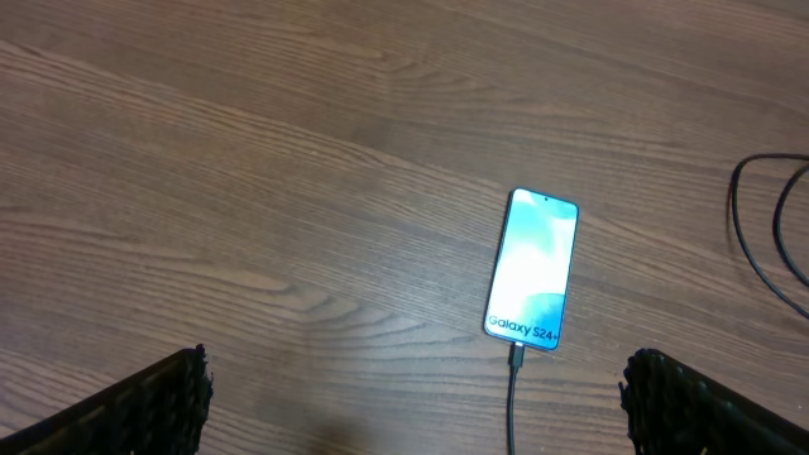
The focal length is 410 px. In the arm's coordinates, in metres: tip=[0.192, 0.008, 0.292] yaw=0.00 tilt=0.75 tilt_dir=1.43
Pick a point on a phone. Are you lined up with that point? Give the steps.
Phone: pixel (535, 257)
Going straight down, the gripper lands at: (363, 353)
Offset right in the image ≈ 0.172 m
Offset up in the image ≈ 0.095 m
Image right, in the arm's axes = (cos(yaw), sin(yaw)) = (cos(0.00), sin(0.00)) = (1.000, 0.000)
Image up, in the arm's axes = (-sin(yaw), cos(yaw)) = (0.000, 1.000)
Move = offset right · image right + offset up · image up = 0.172 · (1.000, 0.000) + 0.095 · (0.000, 1.000) = (0.172, 0.095) m
Goal = tip + move = (0.192, 0.008) + (0.172, 0.095) = (0.364, 0.103) m
Length of the move = √(0.172² + 0.095²) = 0.196 m
Lined up (within 0.02 m)? 0.196 ≥ 0.02, so no
